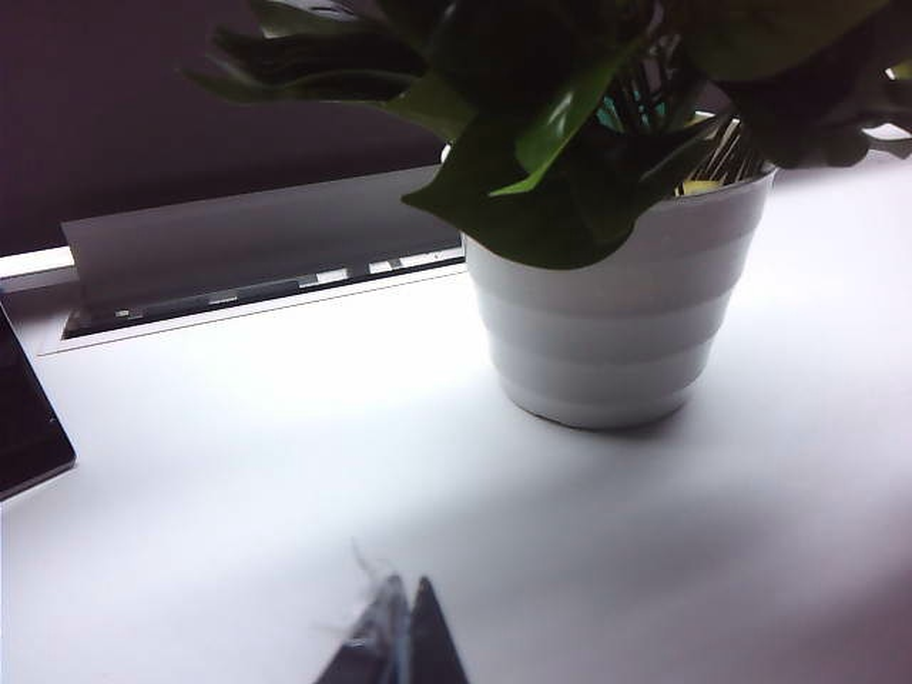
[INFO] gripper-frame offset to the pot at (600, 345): right: 69 mm; down: 67 mm; forward: 197 mm
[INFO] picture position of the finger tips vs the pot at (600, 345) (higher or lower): lower
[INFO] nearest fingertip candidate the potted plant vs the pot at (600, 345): potted plant
